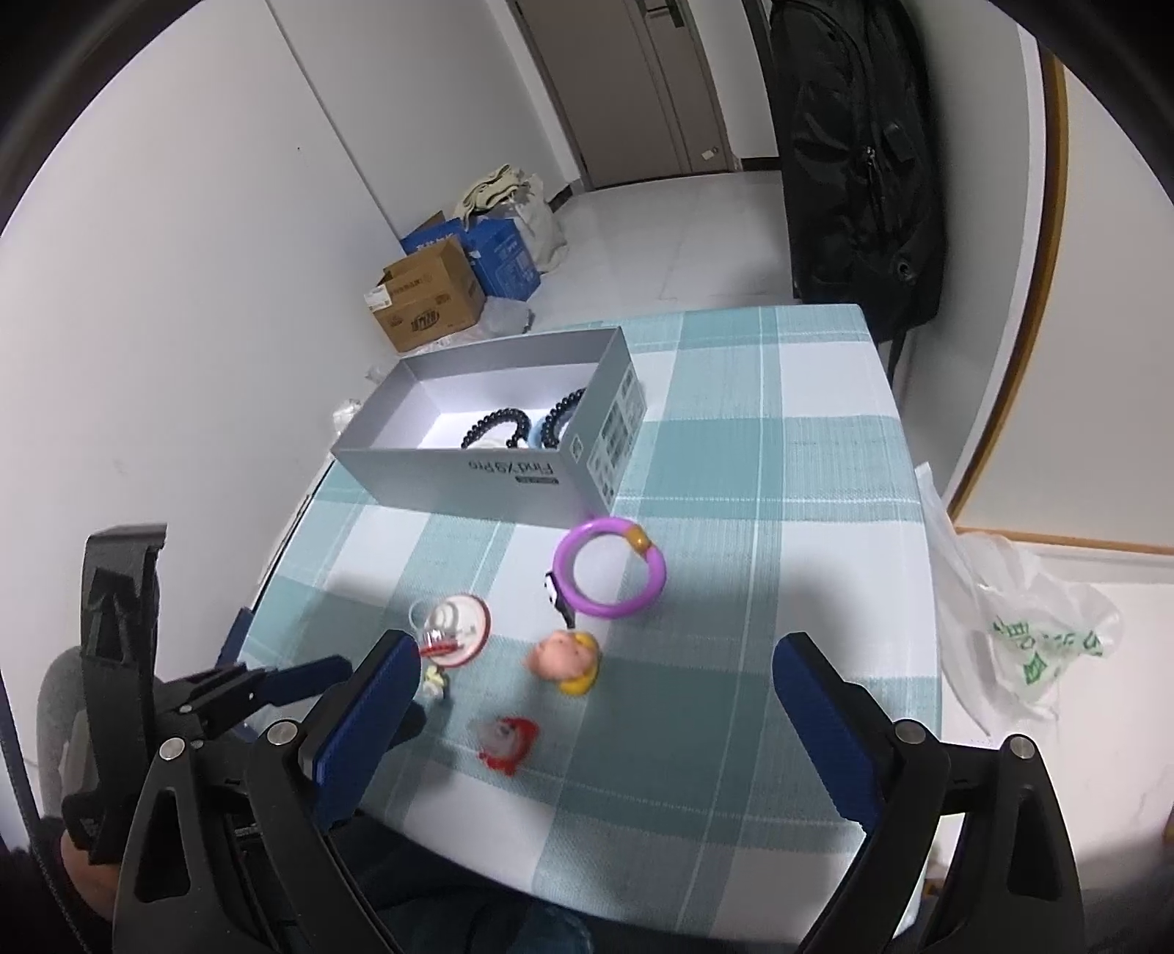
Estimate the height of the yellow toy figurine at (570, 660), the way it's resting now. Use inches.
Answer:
0.8 inches.
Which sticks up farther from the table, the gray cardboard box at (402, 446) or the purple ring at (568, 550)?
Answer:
The gray cardboard box.
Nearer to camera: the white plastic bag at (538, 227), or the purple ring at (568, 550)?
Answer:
The purple ring.
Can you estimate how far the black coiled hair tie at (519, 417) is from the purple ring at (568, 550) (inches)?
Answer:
4.9 inches.
